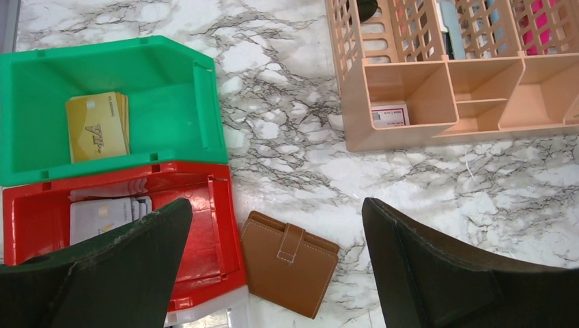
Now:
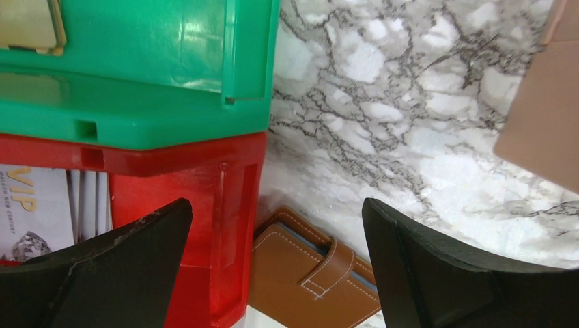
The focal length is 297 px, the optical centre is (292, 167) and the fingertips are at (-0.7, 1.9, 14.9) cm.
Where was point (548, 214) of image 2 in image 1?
[411, 175]
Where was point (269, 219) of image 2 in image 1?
[246, 220]
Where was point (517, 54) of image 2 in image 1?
[338, 105]
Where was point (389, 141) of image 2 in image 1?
[298, 162]
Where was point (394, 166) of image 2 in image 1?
[307, 174]
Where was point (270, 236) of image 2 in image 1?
[248, 225]
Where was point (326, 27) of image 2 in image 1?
[246, 121]
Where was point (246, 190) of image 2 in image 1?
[225, 194]
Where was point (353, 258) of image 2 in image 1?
[302, 232]
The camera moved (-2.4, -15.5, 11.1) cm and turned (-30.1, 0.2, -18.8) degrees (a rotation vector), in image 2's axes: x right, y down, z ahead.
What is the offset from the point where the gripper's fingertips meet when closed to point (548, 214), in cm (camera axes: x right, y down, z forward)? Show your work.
Same point in image 1: (411, 175)
Lens distortion: small
Without the rotation = (411, 175) rotated by (30.1, -0.2, 18.8) degrees = (439, 54)
Disparity in y = 54 − 214 = -160 px
Pixels from centre = 54 − 167 = -113 px
Depth = (focal length × move down − pixels from centre × move ahead) ÷ disparity = (297 × (-15.5) − (-113) × 11.1) ÷ (-160) = (-4603.5 − (-1254.3)) ÷ (-160) = -3349.2 ÷ (-160) = 20.9 cm
Right of the camera ≈ 18.3 cm
Down from the camera ≈ 3.4 cm
From the fingertips = (right, down, depth) − fingertips = (18.3, 3.4, 20.9) − (-0.7, 1.9, 14.9) = (19.0, 1.5, 6.0) cm
Would closing now pinch that exact spot? no
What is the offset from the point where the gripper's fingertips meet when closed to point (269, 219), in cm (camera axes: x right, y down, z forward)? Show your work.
Same point in image 1: (246, 220)
Lens distortion: small
Without the rotation = (246, 220) rotated by (30.1, -0.2, 18.8) degrees = (254, 42)
Disparity in y = 42 − 219 = -177 px
Pixels from centre = 42 − 167 = -125 px
Depth = (focal length × move down − pixels from centre × move ahead) ÷ disparity = (297 × (-15.5) − (-125) × 11.1) ÷ (-177) = (-4603.5 − (-1387.5)) ÷ (-177) = -3216 ÷ (-177) = 18.2 cm
Right of the camera = (x − centre x) × depth ÷ focal length = (269 − 292) × 18.2 ÷ 297 = -1.4 cm
Down from the camera = (y − centre y) × depth ÷ focal length = (219 − 167) × 18.2 ÷ 297 = 3.2 cm
From the fingertips = (right, down, depth) − fingertips = (-1.4, 3.2, 18.2) − (-0.7, 1.9, 14.9) = (-0.7, 1.3, 3.3) cm
Would closing now pinch that exact spot? no
